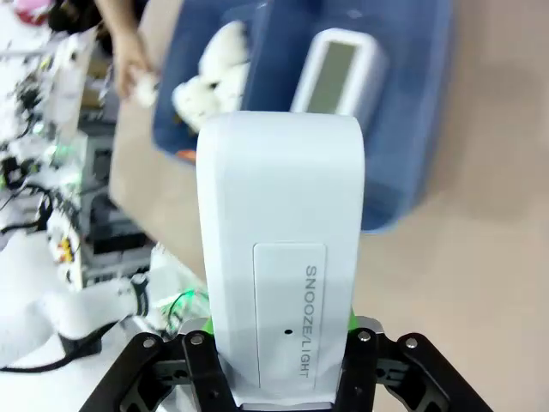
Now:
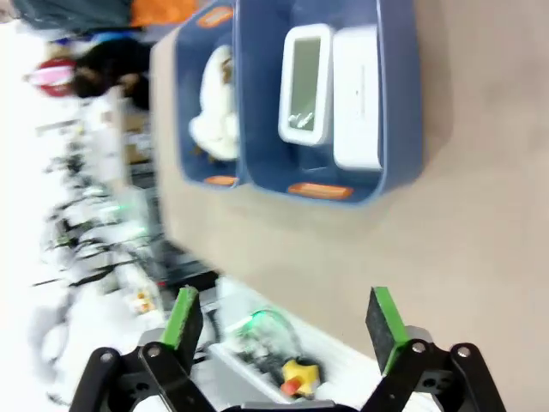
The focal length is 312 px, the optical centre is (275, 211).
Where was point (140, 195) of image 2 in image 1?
[86, 142]
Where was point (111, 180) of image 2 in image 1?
[63, 122]
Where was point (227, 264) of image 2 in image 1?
[171, 242]
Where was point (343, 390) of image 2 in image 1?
hidden
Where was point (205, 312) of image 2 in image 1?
[133, 283]
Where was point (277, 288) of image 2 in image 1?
hidden
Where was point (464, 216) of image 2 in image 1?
[444, 260]
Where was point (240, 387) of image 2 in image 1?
hidden
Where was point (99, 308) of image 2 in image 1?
[18, 250]
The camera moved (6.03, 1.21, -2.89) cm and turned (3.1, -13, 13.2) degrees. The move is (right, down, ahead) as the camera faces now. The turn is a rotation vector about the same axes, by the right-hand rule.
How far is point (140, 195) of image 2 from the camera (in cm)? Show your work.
Match in image 1: (86, 142)
Lens distortion: too large to triangulate
Estimated depth ≈ 172.0 cm
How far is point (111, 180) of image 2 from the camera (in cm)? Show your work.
Match in image 1: (63, 122)
Lens distortion: too large to triangulate
Estimated depth ≈ 173.7 cm
